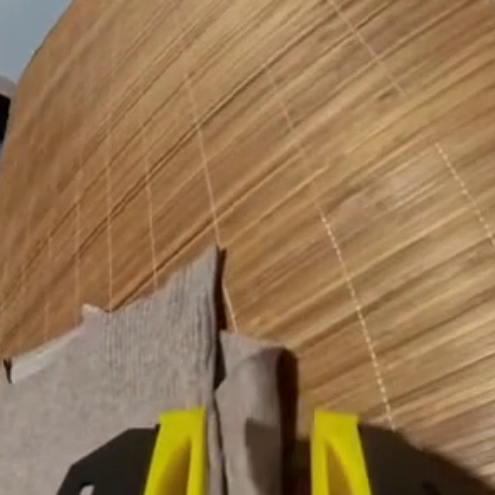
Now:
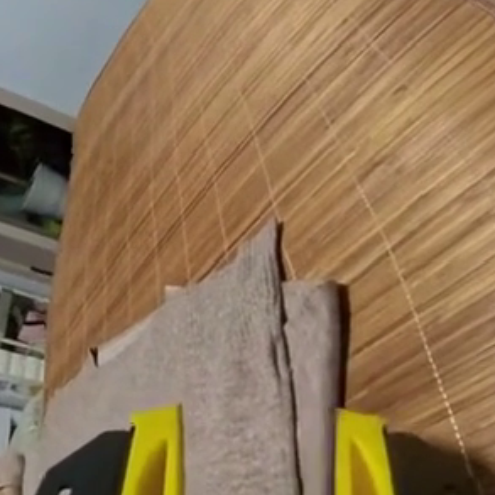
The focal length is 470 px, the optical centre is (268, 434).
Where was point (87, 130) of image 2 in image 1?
[23, 102]
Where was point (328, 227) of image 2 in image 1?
[282, 262]
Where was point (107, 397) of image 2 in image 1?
[20, 425]
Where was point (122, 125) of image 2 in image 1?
[58, 101]
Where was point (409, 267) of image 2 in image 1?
[385, 342]
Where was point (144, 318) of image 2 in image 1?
[60, 337]
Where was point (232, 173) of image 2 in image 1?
[169, 173]
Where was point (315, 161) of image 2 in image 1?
[270, 174]
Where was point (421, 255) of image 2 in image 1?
[402, 329]
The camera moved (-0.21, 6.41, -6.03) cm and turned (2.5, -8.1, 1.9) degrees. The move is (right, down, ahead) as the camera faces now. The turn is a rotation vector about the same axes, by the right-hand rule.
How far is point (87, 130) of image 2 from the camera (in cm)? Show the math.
Same point in image 1: (23, 102)
Lens distortion: too large to triangulate
Depth by eye ≈ 110.3 cm
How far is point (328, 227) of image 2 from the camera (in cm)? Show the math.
Same point in image 1: (282, 262)
Lens distortion: too large to triangulate
Depth by eye ≈ 32.2 cm
